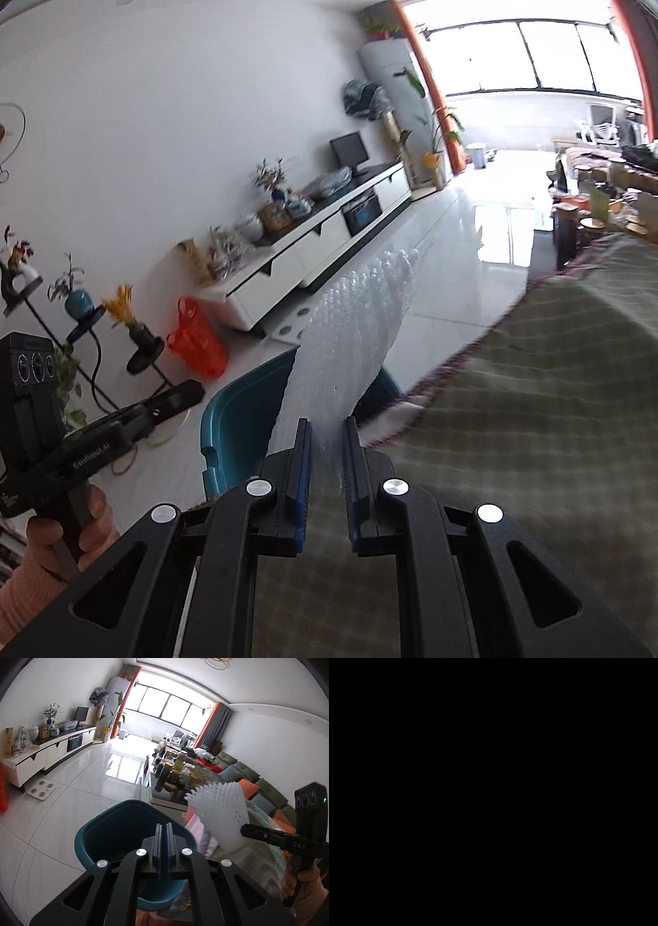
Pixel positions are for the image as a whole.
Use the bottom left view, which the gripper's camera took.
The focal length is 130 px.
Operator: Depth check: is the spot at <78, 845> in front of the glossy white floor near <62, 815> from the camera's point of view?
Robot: yes
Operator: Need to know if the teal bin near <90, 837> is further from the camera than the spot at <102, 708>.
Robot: no
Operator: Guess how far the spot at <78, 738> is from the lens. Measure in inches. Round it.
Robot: 58 inches
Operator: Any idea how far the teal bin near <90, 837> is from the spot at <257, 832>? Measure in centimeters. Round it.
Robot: 26 centimeters
